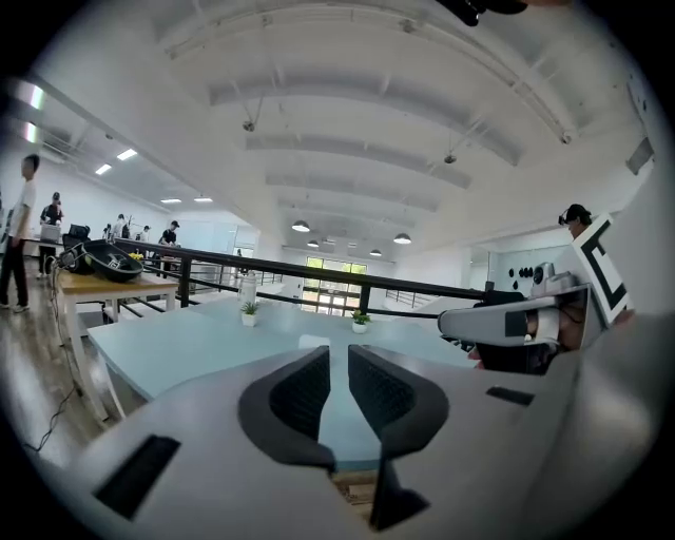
Give me the range from the camera to the spot at pixel column 343, row 239. 6.84 metres
How far is it from the spot at pixel column 392, row 161 over to the spot at pixel column 343, row 239? 4.01 metres
Please tell me the depth of the spot at pixel column 300, row 162 as seen from the camera. 3.62 metres
Report the depth value at the spot at pixel column 286, row 150. 3.21 metres
